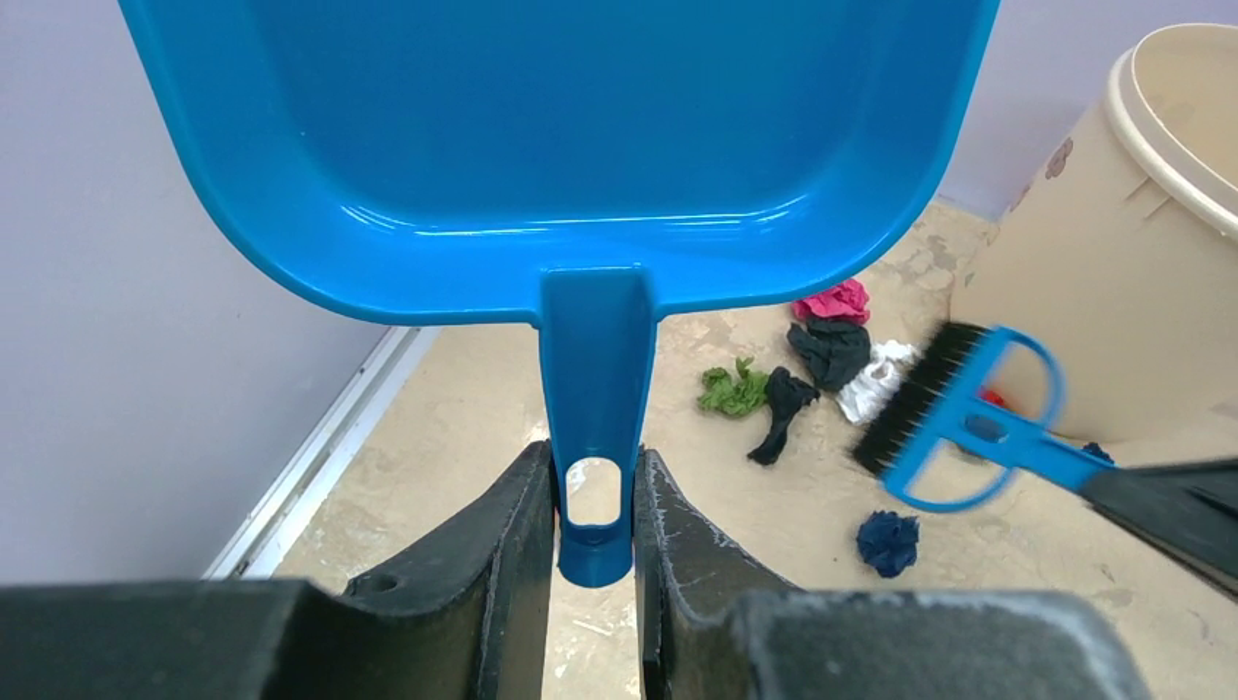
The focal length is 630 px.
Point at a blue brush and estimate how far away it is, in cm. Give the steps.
Location: (935, 411)
Opposite edges: (907, 376), (1057, 485)
Span in the image = √((1057 - 907)² + (485 - 376)²) = 185 px
Actual span ≈ 8.2 cm
Distance from the camera = focal length × actual span / span in the image = 630 × 8.2 / 185 = 27.9 cm
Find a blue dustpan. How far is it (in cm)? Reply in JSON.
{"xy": [570, 166], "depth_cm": 11.8}
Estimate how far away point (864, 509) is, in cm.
47.7
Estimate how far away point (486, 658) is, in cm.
6.7
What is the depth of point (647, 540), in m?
0.091
